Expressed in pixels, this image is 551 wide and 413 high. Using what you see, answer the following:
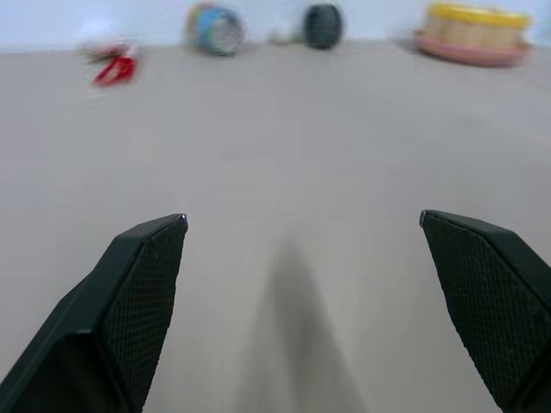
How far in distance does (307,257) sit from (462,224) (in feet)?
0.323

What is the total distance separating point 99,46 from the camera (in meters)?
0.482

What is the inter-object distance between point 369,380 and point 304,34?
571 mm

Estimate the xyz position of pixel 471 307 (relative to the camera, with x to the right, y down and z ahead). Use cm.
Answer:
(4.5, 2.3, 7.7)

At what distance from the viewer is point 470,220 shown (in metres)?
0.087

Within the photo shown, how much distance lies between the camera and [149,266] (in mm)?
73

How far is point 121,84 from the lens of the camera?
0.386m

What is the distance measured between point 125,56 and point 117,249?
471 mm

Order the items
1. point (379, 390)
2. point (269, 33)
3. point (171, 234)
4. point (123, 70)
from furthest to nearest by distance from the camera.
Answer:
1. point (269, 33)
2. point (123, 70)
3. point (379, 390)
4. point (171, 234)

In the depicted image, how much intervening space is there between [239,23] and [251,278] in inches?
18.79

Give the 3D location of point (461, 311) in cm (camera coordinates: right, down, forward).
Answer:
(4.5, 2.5, 8.2)

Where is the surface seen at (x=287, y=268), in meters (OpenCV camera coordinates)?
(0.006, 0.030, 0.167)

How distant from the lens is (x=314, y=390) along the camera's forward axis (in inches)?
4.77

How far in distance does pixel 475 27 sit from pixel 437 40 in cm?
6.1

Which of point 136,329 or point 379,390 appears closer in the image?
point 136,329

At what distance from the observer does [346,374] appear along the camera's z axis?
12.6 centimetres

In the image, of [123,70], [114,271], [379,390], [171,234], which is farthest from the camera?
[123,70]

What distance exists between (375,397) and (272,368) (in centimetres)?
3.8

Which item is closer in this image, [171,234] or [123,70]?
[171,234]

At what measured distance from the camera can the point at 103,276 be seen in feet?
0.210

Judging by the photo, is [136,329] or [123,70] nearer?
[136,329]

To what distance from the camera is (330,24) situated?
0.549 m

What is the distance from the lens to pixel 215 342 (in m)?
0.132
